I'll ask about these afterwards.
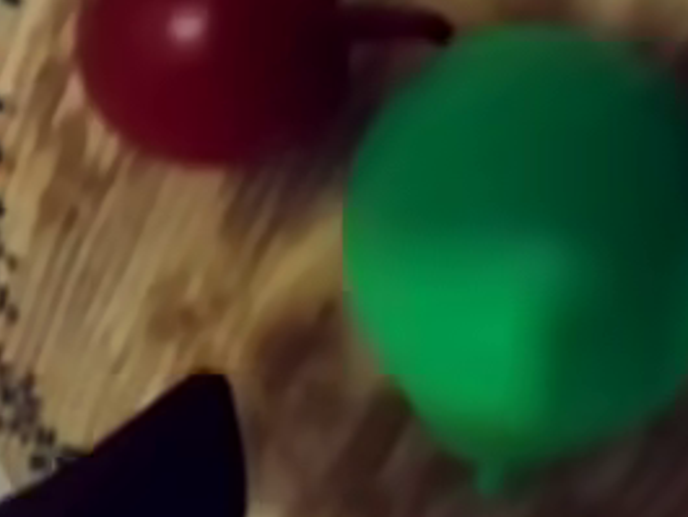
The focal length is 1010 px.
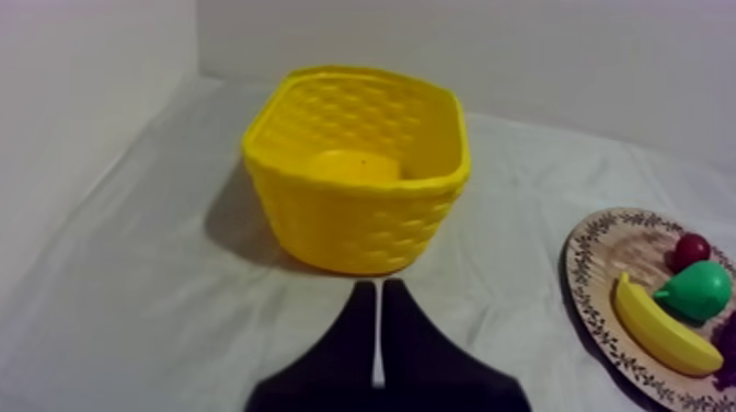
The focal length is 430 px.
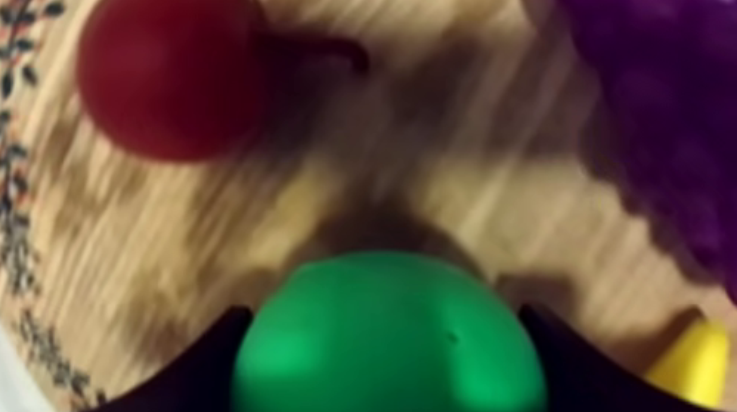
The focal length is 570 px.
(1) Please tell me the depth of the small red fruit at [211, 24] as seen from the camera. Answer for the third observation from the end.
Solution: Approximately 16.4 cm.
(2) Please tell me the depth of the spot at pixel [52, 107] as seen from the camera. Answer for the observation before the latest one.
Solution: It's roughly 33.9 cm from the lens.
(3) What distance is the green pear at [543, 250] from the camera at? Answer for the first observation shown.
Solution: 13.4 cm from the camera.
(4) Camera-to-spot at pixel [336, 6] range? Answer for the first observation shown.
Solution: Depth: 18.2 cm.
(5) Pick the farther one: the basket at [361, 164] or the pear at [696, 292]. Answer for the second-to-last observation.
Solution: The more distant is the basket.
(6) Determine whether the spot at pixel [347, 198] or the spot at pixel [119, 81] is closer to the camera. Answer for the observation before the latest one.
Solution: The spot at pixel [347, 198], it seems.
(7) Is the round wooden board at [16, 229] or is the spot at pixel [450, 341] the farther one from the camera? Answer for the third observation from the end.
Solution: The round wooden board at [16, 229] is the farther one.
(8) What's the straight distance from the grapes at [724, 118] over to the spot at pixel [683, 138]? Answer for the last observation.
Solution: About 1.0 cm.
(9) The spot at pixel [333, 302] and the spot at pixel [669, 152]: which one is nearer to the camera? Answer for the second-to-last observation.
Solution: The spot at pixel [333, 302] is nearer.
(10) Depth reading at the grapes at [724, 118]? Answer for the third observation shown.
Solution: That's 9.5 cm.
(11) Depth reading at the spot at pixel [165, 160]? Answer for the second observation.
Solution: Close to 49.4 cm.
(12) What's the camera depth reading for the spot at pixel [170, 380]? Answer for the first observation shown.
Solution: 24.4 cm, roughly.
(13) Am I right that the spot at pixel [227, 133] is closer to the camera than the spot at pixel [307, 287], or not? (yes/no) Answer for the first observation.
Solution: yes
